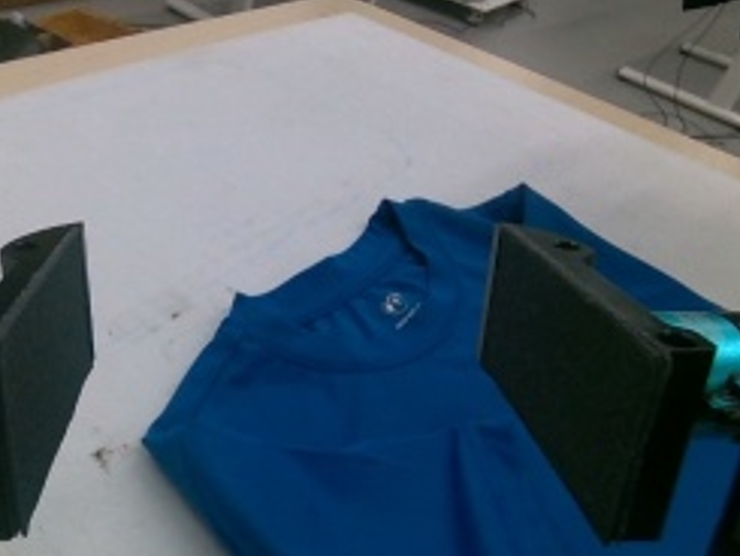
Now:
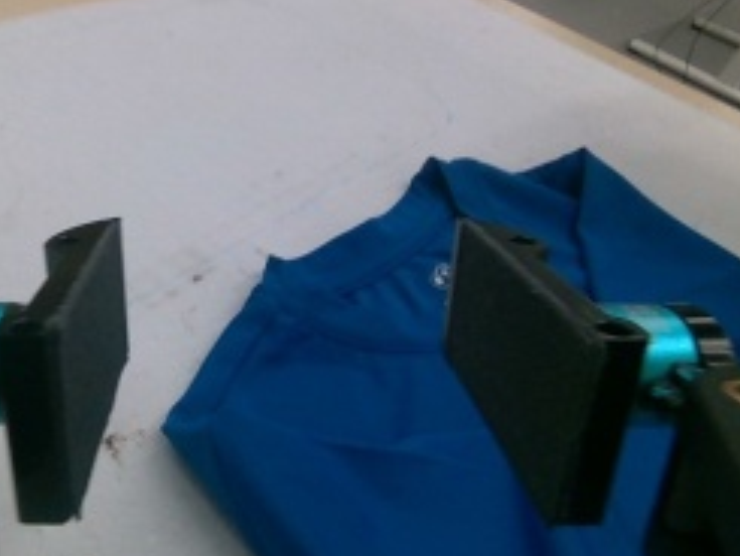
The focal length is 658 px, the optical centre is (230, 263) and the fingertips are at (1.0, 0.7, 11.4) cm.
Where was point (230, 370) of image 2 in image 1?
[202, 390]
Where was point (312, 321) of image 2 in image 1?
[274, 347]
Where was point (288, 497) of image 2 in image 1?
[246, 492]
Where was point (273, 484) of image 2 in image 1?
[232, 482]
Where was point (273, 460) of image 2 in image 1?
[234, 463]
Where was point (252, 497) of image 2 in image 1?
[214, 492]
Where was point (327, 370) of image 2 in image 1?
[287, 388]
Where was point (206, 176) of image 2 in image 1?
[184, 226]
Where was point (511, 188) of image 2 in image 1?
[459, 223]
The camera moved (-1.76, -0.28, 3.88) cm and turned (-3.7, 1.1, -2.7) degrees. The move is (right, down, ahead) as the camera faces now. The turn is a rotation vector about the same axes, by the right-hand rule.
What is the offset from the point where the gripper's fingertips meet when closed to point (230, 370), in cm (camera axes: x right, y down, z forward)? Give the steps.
In image 1: (202, 390)
Lens distortion: small
With the camera's turn undone = (202, 390) rotated by (3.7, -1.1, 2.7) degrees = (185, 345)
Disparity in x = 185 - 230 = -45 px
Pixels from centre = 185 - 230 = -45 px
Depth = (focal length * move right - pixels from centre * move ahead) / disparity = (658 * (-1.76) - (-45) * 3.88) / (-45) = (-1158.08 - (-174.6)) / (-45) = -983.48 / (-45) = 21.9 cm
Right of the camera = (x - centre x) * depth / focal length = (230 - 230) * 21.9 / 658 = 0.0 cm
Down from the camera = (y - centre y) * depth / focal length = (370 - 263) * 21.9 / 658 = 3.6 cm
From the fingertips = (right, down, depth) - fingertips = (0.0, 3.6, 21.9) - (1.0, 0.7, 11.4) = (-1.0, 2.9, 10.5) cm
Between the fingers? no
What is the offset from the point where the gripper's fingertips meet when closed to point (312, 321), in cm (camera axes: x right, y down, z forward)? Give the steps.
In image 1: (274, 347)
Lens distortion: small
With the camera's turn undone = (274, 347) rotated by (3.7, -1.1, 2.7) degrees = (258, 306)
Disparity in x = 258 - 312 = -54 px
Pixels from centre = 258 - 230 = 28 px
Depth = (focal length * move right - pixels from centre * move ahead) / disparity = (658 * (-1.76) - 28 * 3.88) / (-54) = (-1158.08 - 108.64) / (-54) = -1266.72 / (-54) = 23.5 cm
Right of the camera = (x - centre x) * depth / focal length = (312 - 230) * 23.5 / 658 = 2.9 cm
Down from the camera = (y - centre y) * depth / focal length = (321 - 263) * 23.5 / 658 = 2.1 cm
From the fingertips = (right, down, depth) - fingertips = (2.9, 2.1, 23.5) - (1.0, 0.7, 11.4) = (1.9, 1.4, 12.1) cm
Between the fingers? no
